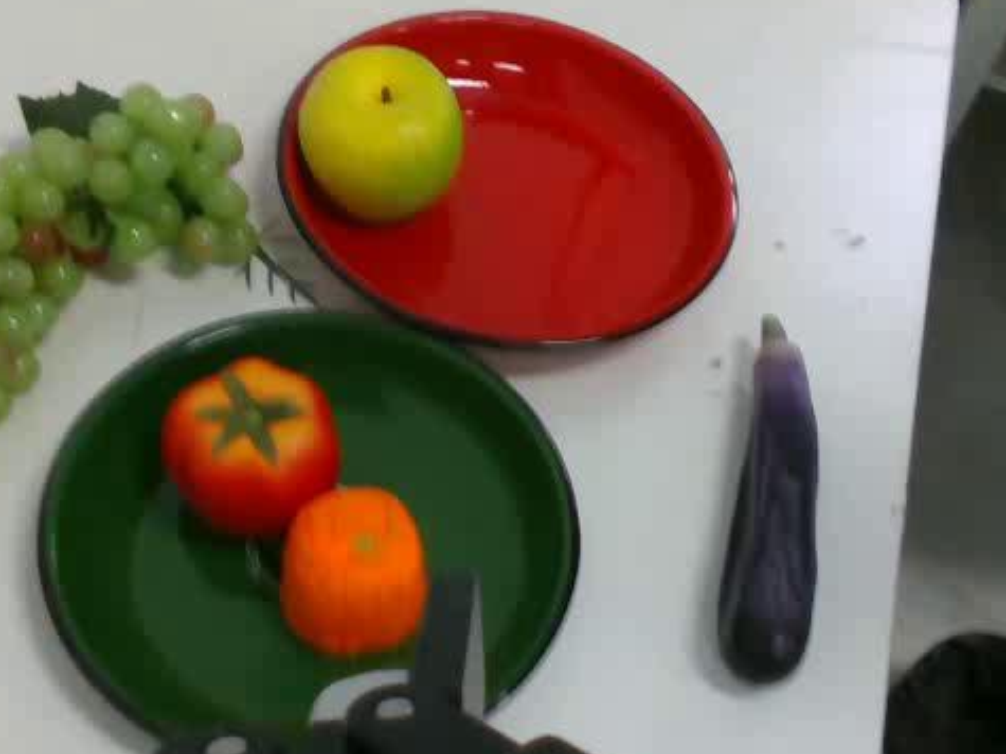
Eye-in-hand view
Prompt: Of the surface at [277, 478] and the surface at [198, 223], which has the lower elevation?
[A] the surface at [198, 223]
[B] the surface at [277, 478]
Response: [A]

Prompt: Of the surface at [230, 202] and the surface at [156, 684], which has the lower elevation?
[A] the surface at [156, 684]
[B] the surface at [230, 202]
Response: [A]

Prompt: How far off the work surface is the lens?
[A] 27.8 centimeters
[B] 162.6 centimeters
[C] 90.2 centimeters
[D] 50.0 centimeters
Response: [D]

